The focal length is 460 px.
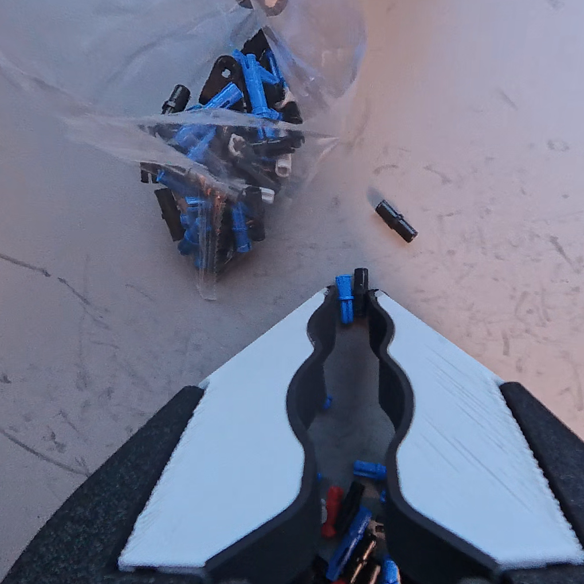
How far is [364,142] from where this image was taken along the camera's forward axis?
0.534 ft

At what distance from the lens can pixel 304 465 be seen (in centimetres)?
7.5

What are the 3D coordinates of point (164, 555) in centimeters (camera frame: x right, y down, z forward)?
(-1.7, 3.7, 6.3)

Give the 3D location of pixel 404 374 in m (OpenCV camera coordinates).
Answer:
(0.025, 0.019, 0.095)

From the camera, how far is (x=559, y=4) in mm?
162

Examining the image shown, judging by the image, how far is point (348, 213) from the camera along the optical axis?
16.0 centimetres

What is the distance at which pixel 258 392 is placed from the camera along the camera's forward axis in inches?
3.70

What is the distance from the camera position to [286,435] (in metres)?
0.082

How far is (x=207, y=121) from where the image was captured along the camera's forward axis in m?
0.143

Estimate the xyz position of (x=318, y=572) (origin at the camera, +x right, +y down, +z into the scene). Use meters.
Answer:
(0.010, 0.091, 0.138)

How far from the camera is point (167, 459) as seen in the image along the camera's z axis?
80mm

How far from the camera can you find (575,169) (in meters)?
0.152
